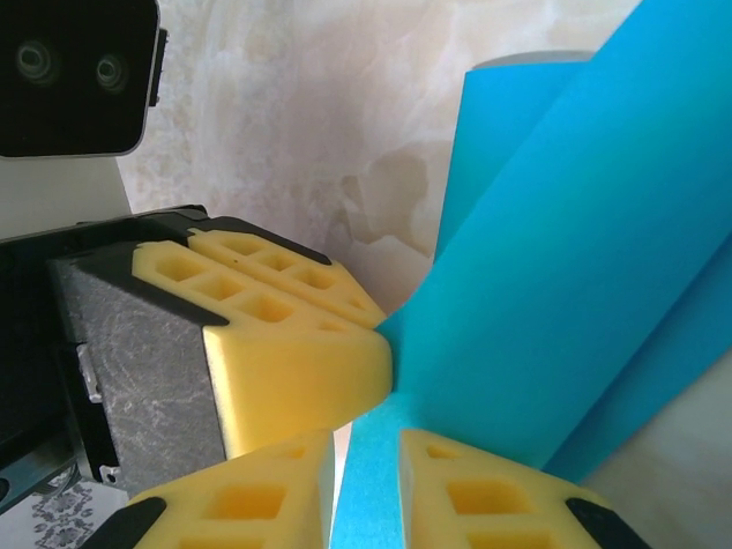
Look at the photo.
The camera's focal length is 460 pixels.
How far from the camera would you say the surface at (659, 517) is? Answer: Relative to the camera, the surface at (659, 517) sits at a depth of 0.075 meters.
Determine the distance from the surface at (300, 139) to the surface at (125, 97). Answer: The distance separating the surface at (300, 139) and the surface at (125, 97) is roughly 0.072 meters.
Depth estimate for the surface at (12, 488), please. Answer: Measured from the camera, the surface at (12, 488) is 0.099 meters away.
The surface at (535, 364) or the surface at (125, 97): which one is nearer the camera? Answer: Looking at the surface at (535, 364) and the surface at (125, 97), the camera sits closer to the surface at (535, 364).
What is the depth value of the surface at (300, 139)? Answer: The surface at (300, 139) sits 0.167 meters from the camera.
